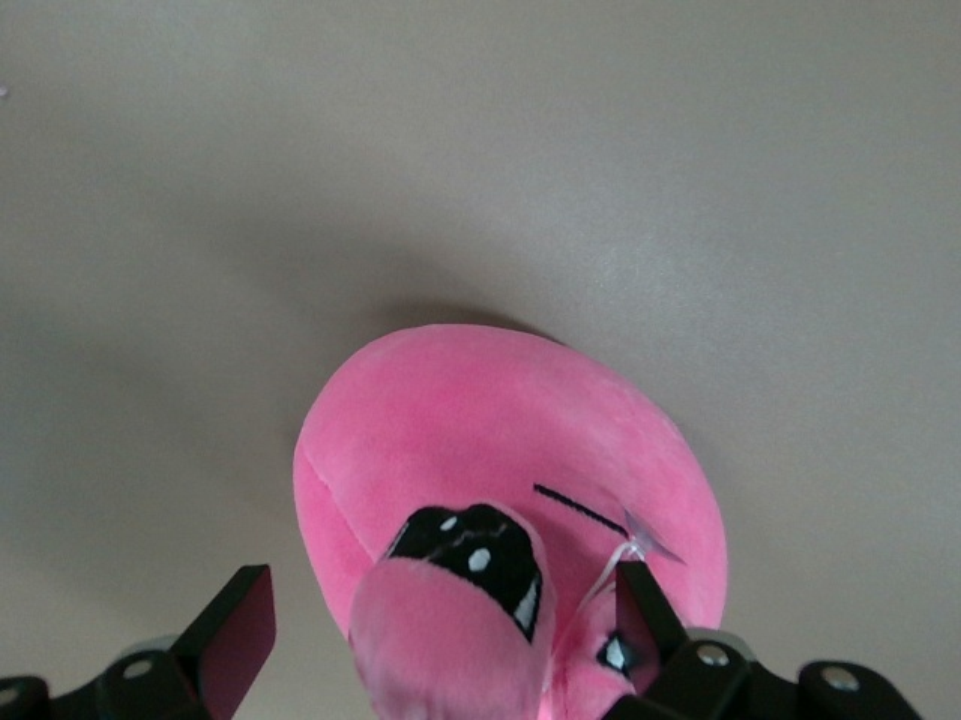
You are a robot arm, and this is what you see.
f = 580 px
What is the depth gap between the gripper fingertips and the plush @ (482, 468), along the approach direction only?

3.0 cm

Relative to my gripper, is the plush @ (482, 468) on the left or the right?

right

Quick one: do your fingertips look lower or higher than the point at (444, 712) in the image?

higher

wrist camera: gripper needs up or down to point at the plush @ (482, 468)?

up

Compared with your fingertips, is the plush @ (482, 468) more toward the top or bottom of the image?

top

